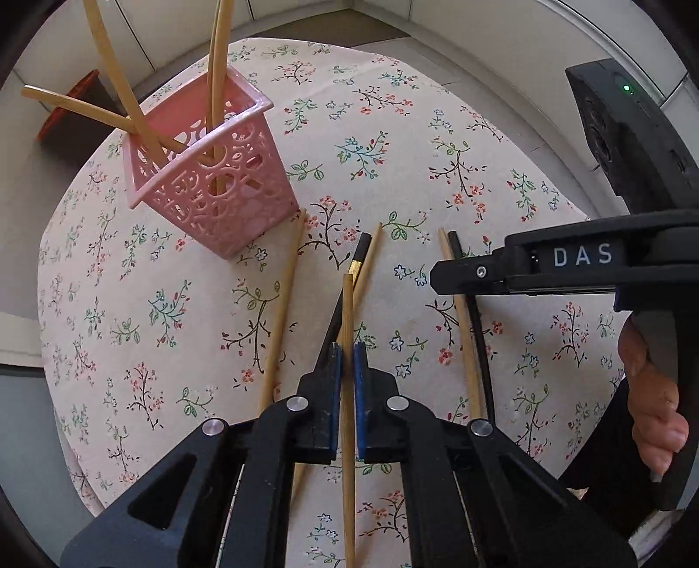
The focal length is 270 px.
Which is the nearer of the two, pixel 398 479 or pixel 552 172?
pixel 398 479

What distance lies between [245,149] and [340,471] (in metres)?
0.198

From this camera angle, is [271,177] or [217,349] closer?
[271,177]

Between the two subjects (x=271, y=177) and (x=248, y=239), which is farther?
(x=248, y=239)

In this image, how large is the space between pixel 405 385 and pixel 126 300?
239 millimetres

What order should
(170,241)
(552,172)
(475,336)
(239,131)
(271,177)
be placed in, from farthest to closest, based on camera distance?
(552,172)
(170,241)
(475,336)
(271,177)
(239,131)

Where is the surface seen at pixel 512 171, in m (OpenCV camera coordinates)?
(0.149, -0.104, 0.198)

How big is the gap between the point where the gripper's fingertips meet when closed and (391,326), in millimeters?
50

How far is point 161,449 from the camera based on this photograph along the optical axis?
150 mm

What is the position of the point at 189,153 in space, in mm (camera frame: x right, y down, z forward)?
(-66, -55, 88)

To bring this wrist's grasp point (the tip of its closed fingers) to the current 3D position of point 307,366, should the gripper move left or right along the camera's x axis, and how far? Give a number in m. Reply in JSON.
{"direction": "left", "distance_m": 0.026}

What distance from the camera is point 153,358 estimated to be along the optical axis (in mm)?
167

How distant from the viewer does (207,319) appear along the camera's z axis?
6.86 inches

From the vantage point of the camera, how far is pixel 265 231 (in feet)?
0.611

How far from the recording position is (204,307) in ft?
0.577

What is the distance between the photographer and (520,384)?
0.524ft

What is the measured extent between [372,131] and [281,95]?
11.1 cm

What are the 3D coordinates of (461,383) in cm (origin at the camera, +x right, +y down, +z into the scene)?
(7.6, 6.6, 16.2)

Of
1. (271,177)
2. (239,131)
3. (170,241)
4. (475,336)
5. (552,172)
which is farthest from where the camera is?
(552,172)

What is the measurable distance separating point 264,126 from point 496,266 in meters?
0.124

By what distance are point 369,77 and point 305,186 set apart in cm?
16.1

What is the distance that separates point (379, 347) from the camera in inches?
6.65

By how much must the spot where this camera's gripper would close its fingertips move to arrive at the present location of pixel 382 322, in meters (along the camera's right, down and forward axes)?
(0.021, -0.011, 0.041)

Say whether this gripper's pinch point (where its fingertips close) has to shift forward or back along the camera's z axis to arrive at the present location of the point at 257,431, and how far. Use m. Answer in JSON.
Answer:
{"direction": "back", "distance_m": 0.068}

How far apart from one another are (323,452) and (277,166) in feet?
0.448

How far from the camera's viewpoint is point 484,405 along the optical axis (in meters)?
0.158

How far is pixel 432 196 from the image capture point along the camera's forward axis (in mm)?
191
